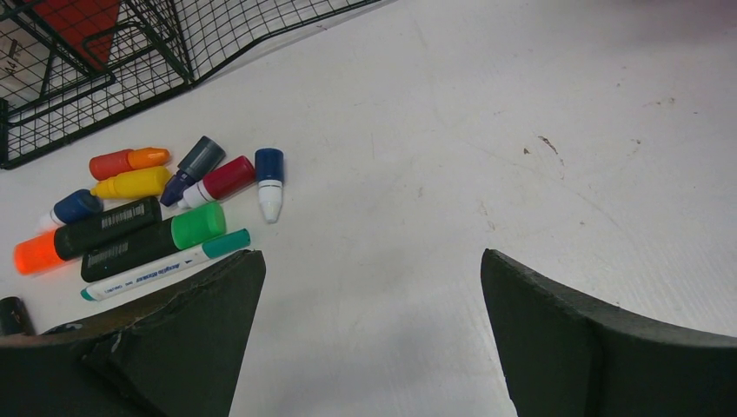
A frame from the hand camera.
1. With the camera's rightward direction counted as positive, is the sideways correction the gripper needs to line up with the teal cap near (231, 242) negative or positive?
negative
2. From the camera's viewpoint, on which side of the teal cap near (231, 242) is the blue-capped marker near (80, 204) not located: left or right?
right
